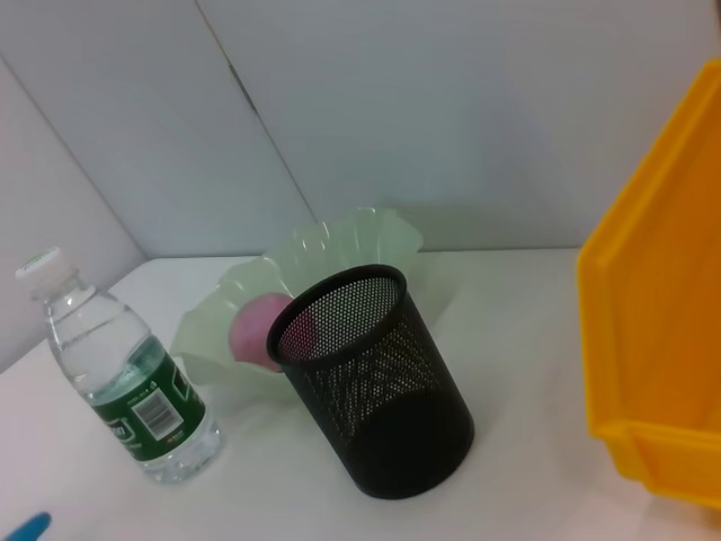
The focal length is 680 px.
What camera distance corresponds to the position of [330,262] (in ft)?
1.996

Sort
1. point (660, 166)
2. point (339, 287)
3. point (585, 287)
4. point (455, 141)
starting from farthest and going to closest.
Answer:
point (455, 141), point (339, 287), point (660, 166), point (585, 287)

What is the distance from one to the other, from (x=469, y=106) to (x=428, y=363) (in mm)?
209

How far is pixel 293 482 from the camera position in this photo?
0.422 metres

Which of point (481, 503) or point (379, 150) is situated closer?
point (481, 503)

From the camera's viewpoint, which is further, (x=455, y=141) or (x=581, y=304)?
(x=455, y=141)

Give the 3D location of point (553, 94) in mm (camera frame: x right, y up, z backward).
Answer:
(118, 113, -436)

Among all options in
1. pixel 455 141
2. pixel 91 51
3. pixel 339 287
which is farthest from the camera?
pixel 91 51

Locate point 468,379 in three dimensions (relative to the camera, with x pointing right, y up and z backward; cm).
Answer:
(6.3, -6.7, -43.0)

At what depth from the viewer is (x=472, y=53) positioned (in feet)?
1.484

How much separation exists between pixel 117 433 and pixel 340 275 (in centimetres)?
19.4

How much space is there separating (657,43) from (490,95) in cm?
11.4

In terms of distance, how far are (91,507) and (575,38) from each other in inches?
17.97

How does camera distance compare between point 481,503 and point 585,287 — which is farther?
point 481,503

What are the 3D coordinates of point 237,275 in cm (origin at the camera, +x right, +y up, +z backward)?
(-11.9, -0.3, -61.9)

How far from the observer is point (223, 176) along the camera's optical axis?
72.6 cm

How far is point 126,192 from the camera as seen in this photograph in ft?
2.894

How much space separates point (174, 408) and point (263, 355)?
0.076 meters

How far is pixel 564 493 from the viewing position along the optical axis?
0.326 m

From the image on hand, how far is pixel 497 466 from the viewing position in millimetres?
359

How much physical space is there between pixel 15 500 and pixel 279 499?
0.918 ft

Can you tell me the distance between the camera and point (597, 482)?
32.3 centimetres

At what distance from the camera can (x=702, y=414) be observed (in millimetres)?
321
